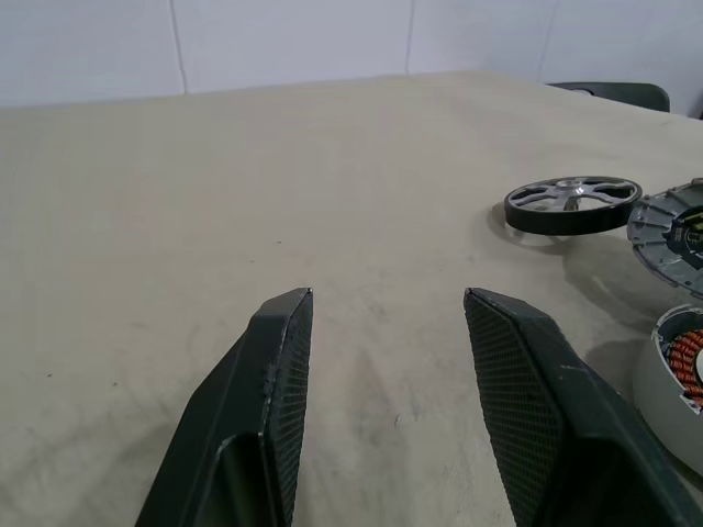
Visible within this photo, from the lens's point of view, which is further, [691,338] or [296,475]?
[691,338]

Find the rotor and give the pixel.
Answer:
(571, 203)

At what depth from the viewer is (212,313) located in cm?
21.8

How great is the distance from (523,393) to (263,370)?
43mm

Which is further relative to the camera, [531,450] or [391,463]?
[391,463]

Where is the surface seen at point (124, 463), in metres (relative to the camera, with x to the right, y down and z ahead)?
(-0.080, 0.070, 0.151)

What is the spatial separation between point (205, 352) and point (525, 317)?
0.515 feet

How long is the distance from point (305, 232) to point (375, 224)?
48 millimetres

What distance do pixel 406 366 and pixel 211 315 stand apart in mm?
100

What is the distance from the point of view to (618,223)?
250 mm

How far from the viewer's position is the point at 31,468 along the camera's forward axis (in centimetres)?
14.9

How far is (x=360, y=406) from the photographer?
175mm

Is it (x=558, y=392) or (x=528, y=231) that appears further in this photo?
(x=528, y=231)

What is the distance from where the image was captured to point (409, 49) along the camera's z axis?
784mm

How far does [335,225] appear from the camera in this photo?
29.4cm

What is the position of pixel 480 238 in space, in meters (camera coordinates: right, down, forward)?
(0.087, -0.018, 0.288)

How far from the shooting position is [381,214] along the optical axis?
0.310 metres

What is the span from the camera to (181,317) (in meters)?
0.215
